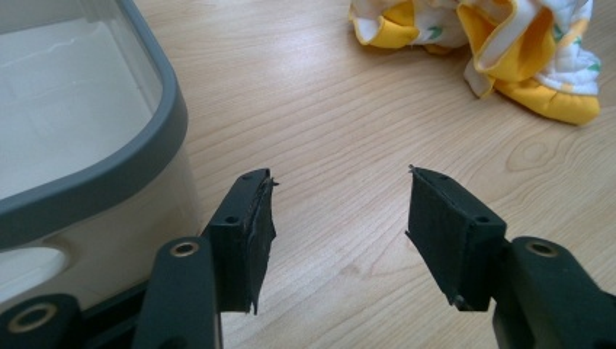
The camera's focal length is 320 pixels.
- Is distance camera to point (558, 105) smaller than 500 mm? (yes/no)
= Yes.
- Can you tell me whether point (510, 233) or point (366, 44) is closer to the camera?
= point (510, 233)
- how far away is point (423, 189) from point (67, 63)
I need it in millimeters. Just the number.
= 283
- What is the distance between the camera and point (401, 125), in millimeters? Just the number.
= 232
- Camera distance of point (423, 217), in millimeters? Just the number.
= 94
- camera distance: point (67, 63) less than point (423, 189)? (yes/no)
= No.
